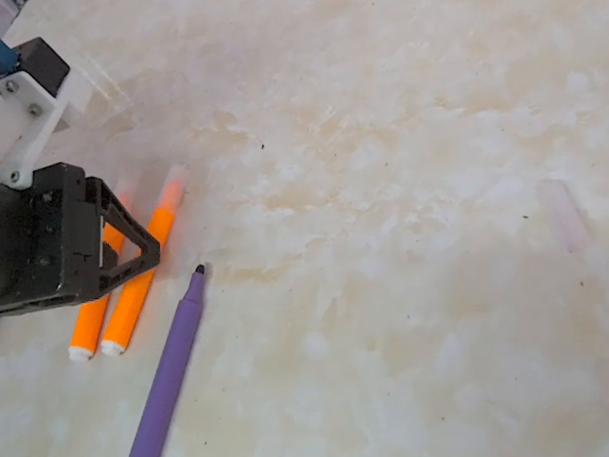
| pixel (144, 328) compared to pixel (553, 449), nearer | Pixel (553, 449) |
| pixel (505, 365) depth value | 298 mm |
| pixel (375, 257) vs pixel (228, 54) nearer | Pixel (375, 257) |
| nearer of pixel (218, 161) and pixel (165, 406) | Pixel (165, 406) |
